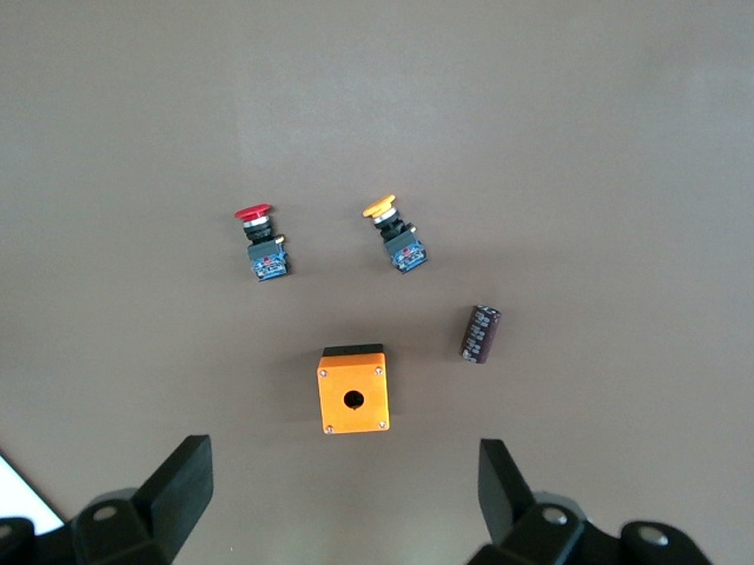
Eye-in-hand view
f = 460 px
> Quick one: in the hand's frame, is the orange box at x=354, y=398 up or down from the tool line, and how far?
It's 10.8 centimetres down.
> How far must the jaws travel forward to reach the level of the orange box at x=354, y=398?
33.7 centimetres in the pointing direction.
